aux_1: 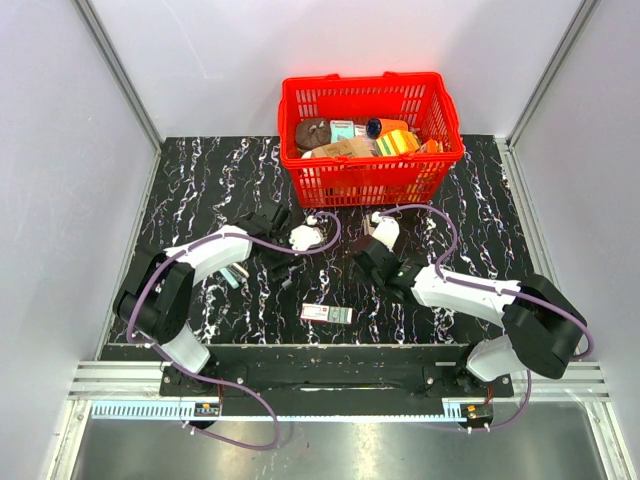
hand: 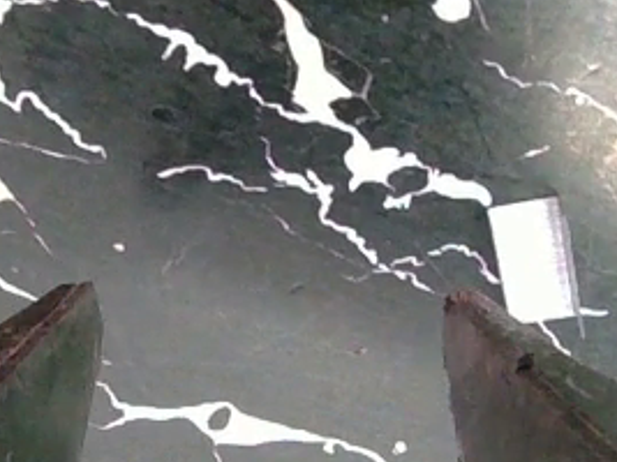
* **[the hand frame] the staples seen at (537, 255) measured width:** 1.3 cm.
